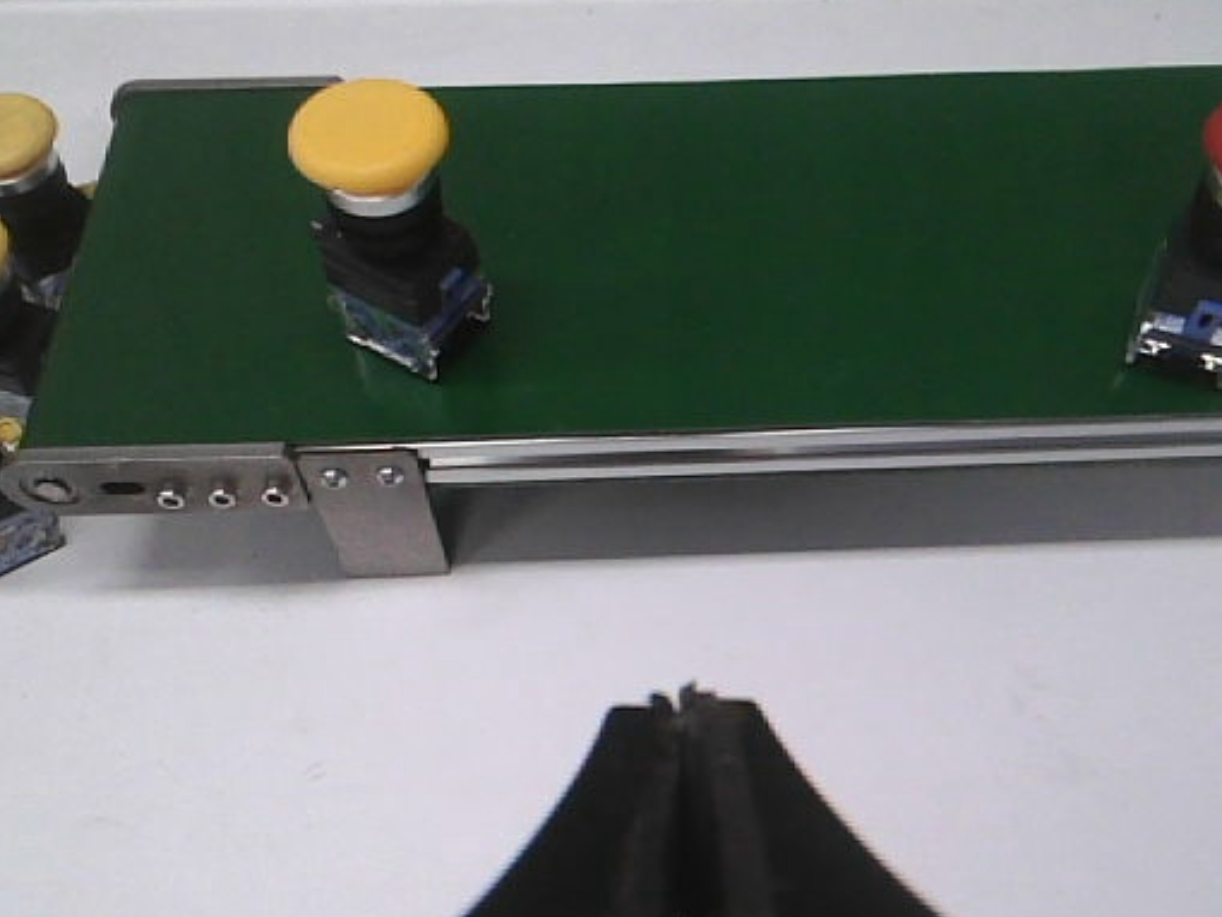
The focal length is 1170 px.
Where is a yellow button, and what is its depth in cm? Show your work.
Pixel: (366, 138)
Edges: (289, 138), (447, 138)
Span in pixels = 447 - 289 = 158 px
Real span ≈ 3.8 cm
Depth = focal length × real span / span in pixels = 1170 × 3.8 / 158 = 28.1 cm
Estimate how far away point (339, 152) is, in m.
0.285
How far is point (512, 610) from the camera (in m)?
0.378
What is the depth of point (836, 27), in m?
0.539
